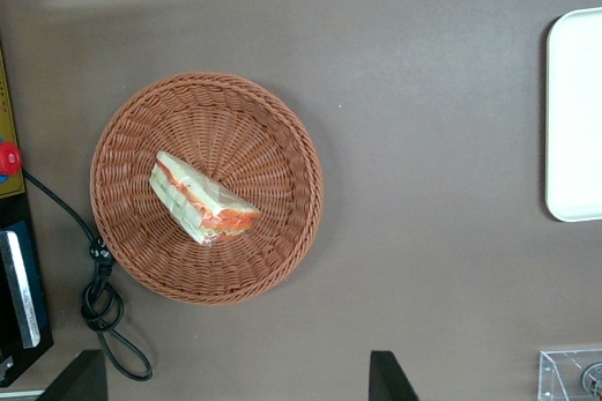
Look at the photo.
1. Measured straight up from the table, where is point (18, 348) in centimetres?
~9.3 centimetres.
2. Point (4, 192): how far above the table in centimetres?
~6.5 centimetres.
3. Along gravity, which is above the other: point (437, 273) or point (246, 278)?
Point (246, 278).
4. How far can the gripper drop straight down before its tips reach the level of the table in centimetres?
~45.3 centimetres.
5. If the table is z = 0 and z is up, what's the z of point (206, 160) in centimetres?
~2.1 centimetres.
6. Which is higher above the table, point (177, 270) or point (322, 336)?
Point (177, 270).
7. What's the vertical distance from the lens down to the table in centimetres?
~60.2 centimetres.
